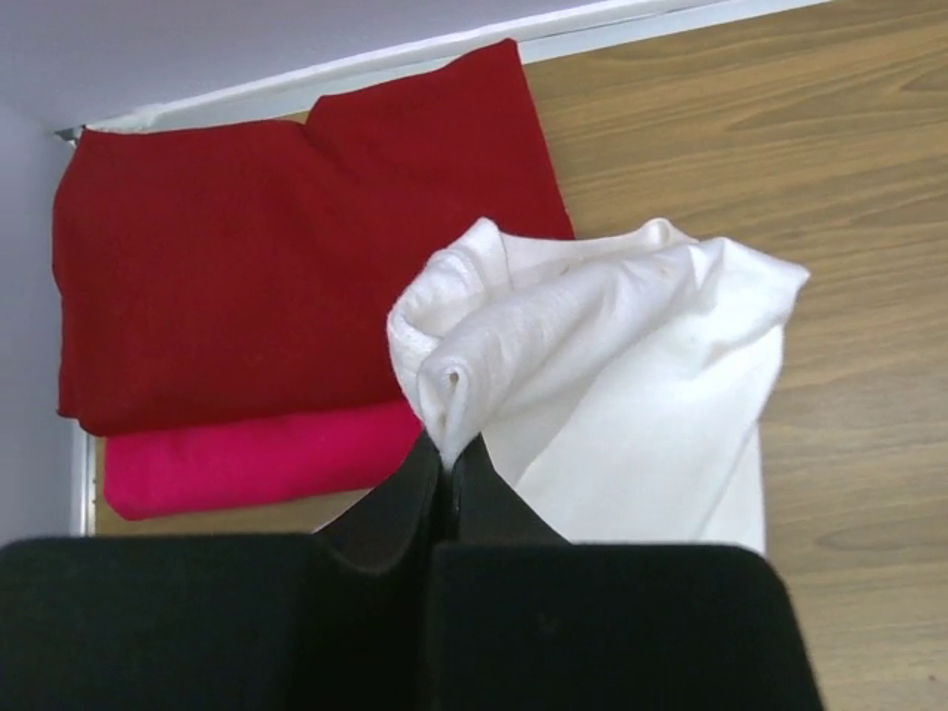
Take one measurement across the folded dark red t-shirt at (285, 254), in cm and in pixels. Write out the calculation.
True size ≈ 26.7 cm
Opposite edges: (61, 303), (561, 196)
Size in pixels = √((561 − 61)² + (303 − 196)²) = 511 px
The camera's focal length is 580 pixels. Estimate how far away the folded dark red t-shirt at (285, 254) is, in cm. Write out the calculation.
Depth = focal length × true size ÷ size in pixels = 580 × 26.7 ÷ 511 = 30.3 cm
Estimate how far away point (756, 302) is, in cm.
21.8
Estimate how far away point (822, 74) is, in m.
0.337
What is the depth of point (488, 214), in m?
0.294
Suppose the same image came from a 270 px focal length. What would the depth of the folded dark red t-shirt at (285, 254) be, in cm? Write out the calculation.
Depth = focal length × true size ÷ size in pixels = 270 × 26.7 ÷ 511 = 14.1 cm
